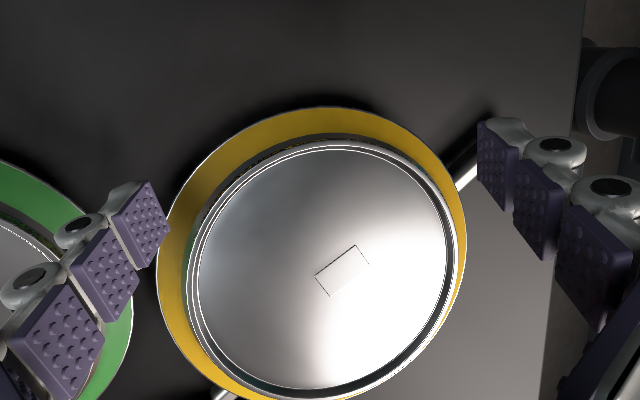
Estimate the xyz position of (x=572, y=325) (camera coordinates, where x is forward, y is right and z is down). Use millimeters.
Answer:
(1974, 1209, 601)

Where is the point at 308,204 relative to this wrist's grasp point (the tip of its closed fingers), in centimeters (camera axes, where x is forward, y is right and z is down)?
(3.0, -0.2, 1.0)

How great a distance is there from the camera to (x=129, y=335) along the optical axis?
7.38 inches

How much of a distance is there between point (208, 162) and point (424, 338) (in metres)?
0.14

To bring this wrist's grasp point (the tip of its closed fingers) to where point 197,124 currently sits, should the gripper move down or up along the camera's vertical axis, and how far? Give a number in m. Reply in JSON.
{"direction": "up", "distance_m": 0.024}

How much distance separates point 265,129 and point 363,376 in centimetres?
13.3

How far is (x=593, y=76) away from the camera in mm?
523

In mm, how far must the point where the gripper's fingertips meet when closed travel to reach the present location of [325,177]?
30

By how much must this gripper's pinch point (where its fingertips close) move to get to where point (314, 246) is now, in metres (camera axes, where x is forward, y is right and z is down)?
(0.036, 0.000, 0.029)

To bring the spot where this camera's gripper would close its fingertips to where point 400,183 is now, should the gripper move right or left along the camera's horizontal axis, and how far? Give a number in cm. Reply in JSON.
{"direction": "right", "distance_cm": 3.9}

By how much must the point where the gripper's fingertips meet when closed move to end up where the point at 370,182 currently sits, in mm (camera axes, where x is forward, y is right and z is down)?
(35, 25, 0)

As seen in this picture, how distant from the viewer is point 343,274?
0.627ft

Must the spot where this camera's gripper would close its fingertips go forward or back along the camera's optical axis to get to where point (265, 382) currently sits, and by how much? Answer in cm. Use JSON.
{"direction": "forward", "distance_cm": 4.7}

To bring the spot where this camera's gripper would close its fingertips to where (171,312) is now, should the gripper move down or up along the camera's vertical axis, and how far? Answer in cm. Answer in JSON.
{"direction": "down", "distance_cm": 5.8}

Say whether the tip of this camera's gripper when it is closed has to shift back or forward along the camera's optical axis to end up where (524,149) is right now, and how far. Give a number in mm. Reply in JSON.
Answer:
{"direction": "back", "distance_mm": 30}

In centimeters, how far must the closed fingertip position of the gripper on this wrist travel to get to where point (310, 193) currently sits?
3.0

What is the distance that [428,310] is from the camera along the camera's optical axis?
0.21m

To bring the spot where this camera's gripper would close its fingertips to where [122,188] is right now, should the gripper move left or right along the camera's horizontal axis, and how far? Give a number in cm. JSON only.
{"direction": "left", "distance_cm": 6.6}

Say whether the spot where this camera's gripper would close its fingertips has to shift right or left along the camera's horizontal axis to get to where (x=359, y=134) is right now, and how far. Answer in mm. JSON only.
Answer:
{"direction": "right", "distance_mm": 20}

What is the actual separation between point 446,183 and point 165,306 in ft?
0.47
